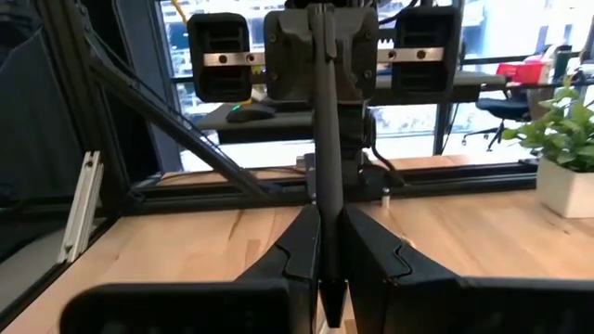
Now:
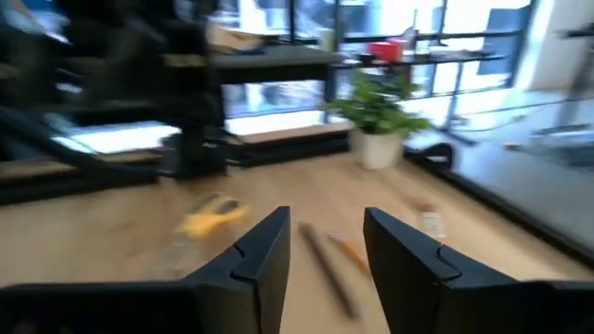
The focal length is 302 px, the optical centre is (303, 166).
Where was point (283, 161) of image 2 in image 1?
[441, 194]
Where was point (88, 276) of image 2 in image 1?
hidden
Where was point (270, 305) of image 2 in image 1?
on the gripper
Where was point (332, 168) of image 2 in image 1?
[510, 209]
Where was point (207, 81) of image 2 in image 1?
moved
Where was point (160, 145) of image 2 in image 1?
[298, 164]
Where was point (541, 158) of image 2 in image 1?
out of view
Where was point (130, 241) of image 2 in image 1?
hidden
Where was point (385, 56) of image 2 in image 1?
[524, 77]
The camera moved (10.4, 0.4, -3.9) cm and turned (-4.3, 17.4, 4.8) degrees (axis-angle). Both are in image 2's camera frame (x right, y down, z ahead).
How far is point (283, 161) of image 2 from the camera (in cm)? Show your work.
Match in image 1: (441, 194)
Lens distortion: small
Corrected for the turn = (441, 194) rotated by (4.3, -17.4, -4.8) degrees = (342, 163)
Shift in x = 342 - 283 = 59 px
Pixels from centre = 342 - 303 = 39 px
Depth = (focal length · move right - pixels from centre · move ahead) / shift = (302 · 10.4 - 39 · (-3.9)) / 59 = (3140.8 - (-152.1)) / 59 = 3292.9 / 59 = 55.8 cm
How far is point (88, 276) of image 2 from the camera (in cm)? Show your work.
Match in image 1: hidden, so can't triangulate
Depth by eye ≈ 31.2 cm
